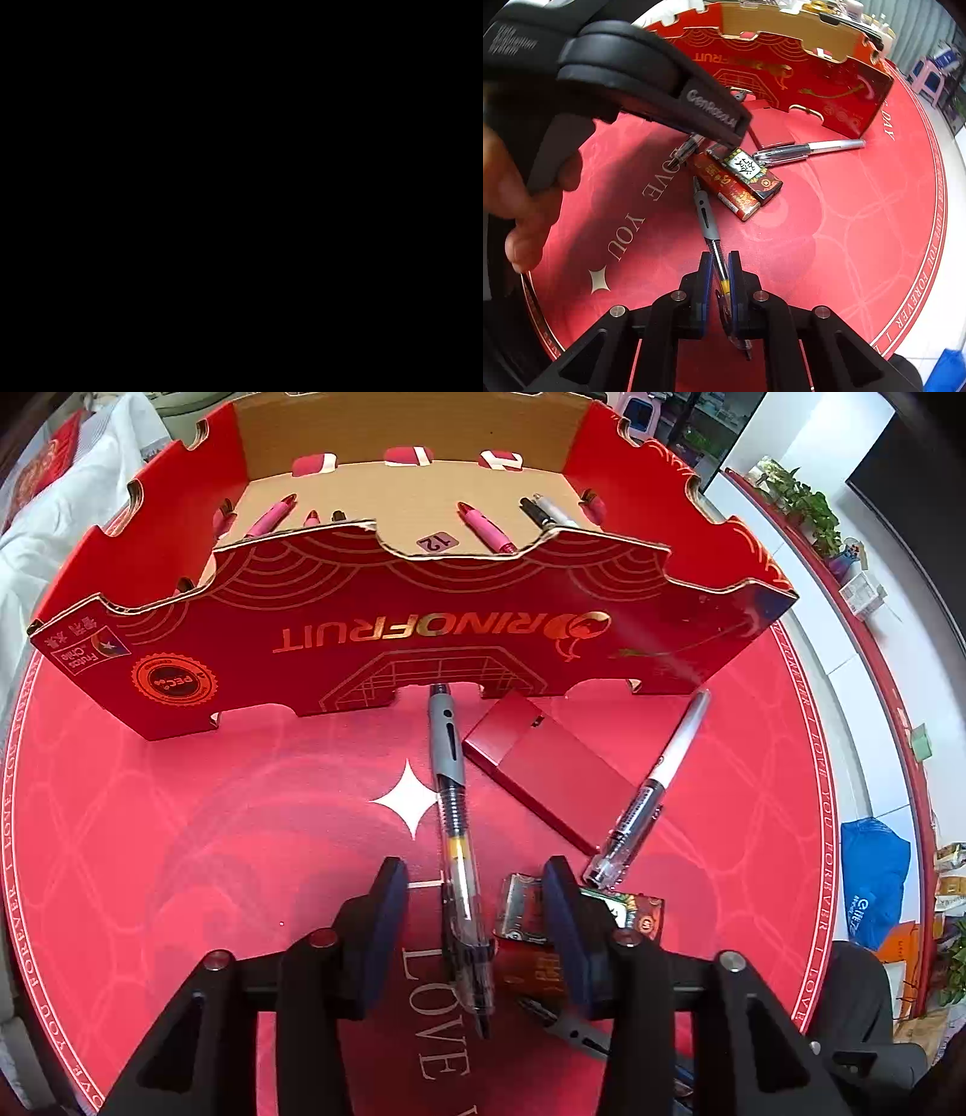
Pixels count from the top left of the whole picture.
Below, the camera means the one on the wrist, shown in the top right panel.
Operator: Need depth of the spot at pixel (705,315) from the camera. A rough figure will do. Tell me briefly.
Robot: Roughly 0.07 m from the viewpoint.
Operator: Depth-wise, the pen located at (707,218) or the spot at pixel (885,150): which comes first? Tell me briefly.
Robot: The pen located at (707,218) is the nearer one.
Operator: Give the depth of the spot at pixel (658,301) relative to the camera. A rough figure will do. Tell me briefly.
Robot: That's 0.07 m.
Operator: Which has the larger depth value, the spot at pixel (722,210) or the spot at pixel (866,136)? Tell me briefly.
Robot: The spot at pixel (866,136) sits farther back.
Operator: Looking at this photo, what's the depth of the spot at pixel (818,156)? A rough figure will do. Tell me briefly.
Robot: Looks like 0.17 m.
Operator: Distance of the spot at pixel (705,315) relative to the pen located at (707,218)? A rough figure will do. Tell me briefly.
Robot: About 0.08 m apart.
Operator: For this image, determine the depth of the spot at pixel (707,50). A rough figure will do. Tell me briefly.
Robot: It's 0.16 m away.
